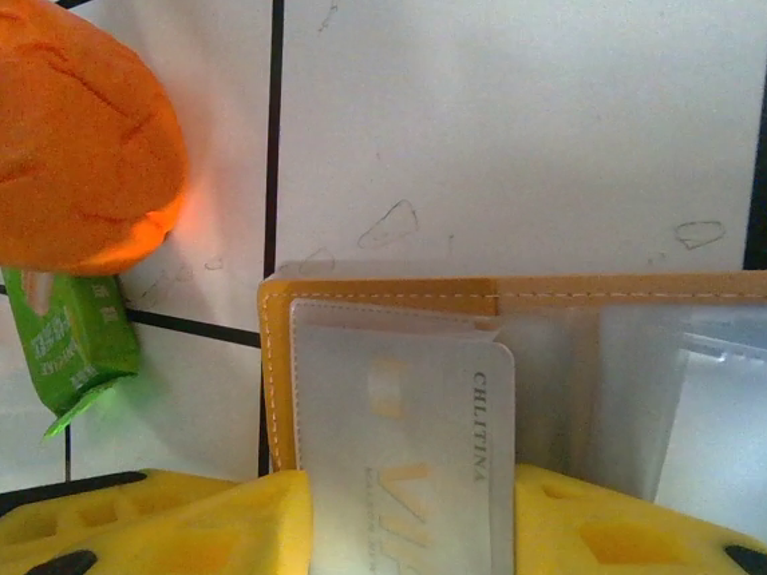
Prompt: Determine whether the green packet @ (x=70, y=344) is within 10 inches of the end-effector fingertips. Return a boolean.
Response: true

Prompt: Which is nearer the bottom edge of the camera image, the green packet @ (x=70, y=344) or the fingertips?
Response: the fingertips

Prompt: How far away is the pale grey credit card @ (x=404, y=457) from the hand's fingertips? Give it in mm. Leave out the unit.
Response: 7

